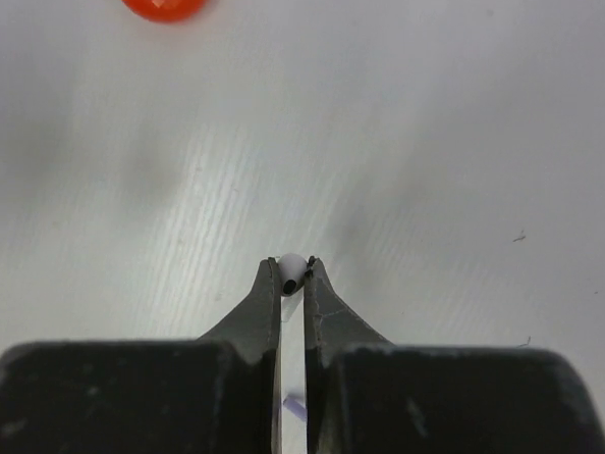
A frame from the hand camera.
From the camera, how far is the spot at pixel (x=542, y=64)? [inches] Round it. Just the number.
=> 7
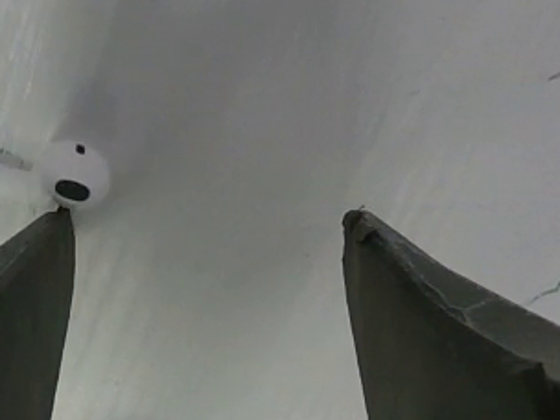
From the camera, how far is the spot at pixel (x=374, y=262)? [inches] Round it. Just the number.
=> 5
